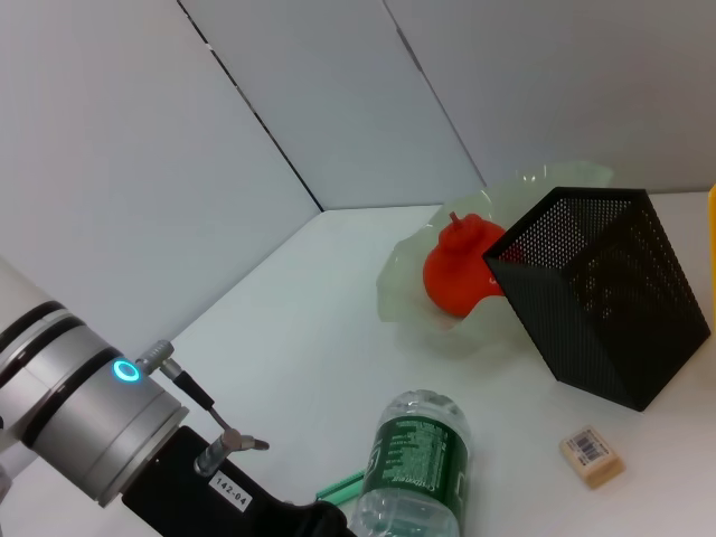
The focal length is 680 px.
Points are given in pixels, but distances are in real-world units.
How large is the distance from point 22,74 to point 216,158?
26.6 cm

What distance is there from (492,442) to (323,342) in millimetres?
288

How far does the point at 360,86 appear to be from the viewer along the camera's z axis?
78.4 centimetres

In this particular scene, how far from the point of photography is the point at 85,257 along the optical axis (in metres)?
0.924

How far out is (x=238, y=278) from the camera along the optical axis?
103.6 cm

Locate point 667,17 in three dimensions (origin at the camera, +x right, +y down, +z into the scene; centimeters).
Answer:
(20.6, -17.3, 46.7)

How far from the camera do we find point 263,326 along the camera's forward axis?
0.831 meters

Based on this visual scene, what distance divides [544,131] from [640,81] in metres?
0.116

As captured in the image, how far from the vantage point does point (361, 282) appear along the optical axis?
0.771 meters

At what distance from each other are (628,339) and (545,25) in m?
0.283

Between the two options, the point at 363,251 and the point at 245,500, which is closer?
the point at 245,500

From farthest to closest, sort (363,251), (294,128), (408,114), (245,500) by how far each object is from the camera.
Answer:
(294,128) > (363,251) > (408,114) > (245,500)

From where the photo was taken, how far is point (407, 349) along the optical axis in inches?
23.52

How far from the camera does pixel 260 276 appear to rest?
0.989 metres

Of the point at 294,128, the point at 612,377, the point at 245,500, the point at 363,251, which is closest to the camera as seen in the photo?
the point at 245,500

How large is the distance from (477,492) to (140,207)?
696 mm

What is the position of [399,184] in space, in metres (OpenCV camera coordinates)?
(0.044, -0.111, 0.868)

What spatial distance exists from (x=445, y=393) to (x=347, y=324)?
20.9 centimetres

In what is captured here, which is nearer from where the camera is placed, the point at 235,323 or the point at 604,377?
the point at 604,377

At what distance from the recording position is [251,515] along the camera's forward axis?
0.337m

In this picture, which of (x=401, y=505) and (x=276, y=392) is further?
(x=276, y=392)

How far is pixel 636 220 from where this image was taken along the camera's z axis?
376 mm

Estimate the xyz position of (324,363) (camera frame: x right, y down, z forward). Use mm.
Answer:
(-40, 91, 663)
